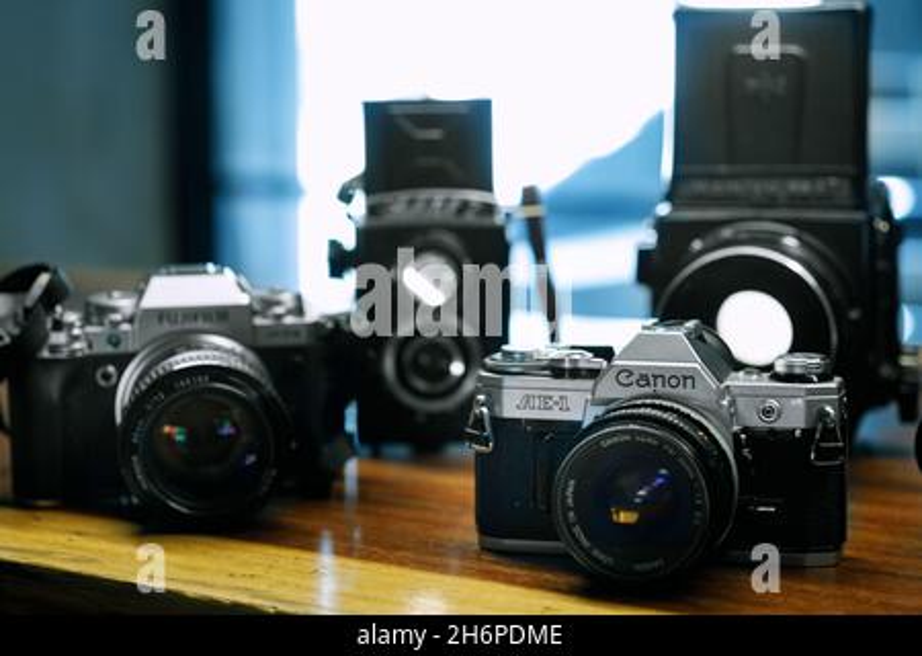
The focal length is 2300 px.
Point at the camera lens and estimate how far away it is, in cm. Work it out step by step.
Pixel: (761, 294)
Endpoints: (675, 275), (841, 310)
Span in the image = √((841 − 675)² + (310 − 275)²) = 170 px
Real span ≈ 7.8 cm
Depth = focal length × real span ÷ span in the image = 2300 × 7.8 ÷ 170 = 105.5 cm
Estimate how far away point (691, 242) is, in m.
1.09
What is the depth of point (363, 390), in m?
1.14
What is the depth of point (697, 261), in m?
1.07
